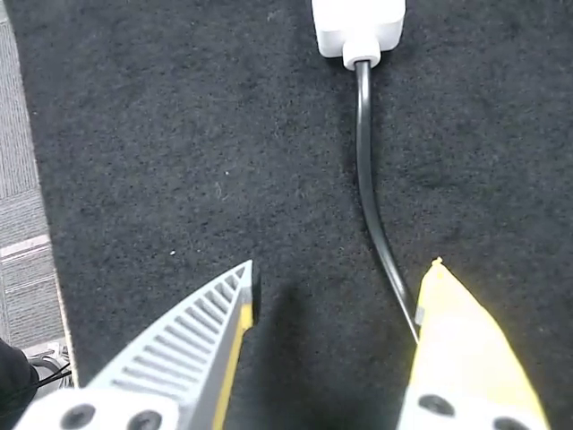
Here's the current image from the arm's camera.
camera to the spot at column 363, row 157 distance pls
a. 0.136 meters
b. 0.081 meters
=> a
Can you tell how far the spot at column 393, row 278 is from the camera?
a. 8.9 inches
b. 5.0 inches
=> b
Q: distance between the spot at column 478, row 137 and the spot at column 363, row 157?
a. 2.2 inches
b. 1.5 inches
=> b
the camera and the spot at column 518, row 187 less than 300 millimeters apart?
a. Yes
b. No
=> a
